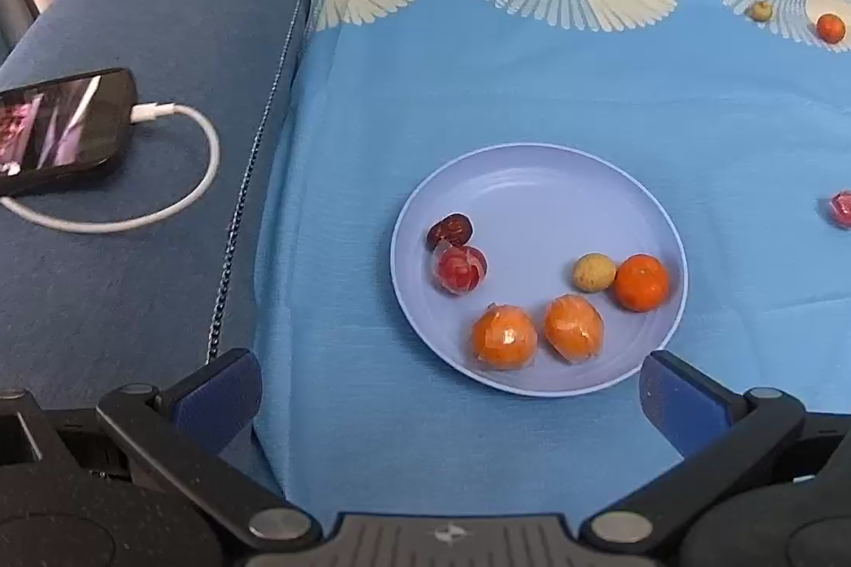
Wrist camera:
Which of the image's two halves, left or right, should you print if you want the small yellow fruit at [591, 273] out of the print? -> Left.
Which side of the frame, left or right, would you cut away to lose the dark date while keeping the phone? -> Right.
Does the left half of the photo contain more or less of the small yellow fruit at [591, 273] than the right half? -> Less.
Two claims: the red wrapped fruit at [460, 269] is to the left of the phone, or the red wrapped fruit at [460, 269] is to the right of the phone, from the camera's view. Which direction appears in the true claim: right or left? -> Right.
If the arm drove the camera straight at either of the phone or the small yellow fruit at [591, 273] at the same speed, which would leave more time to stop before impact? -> The small yellow fruit.
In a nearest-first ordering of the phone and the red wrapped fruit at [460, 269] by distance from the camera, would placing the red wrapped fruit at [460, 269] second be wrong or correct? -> Correct.
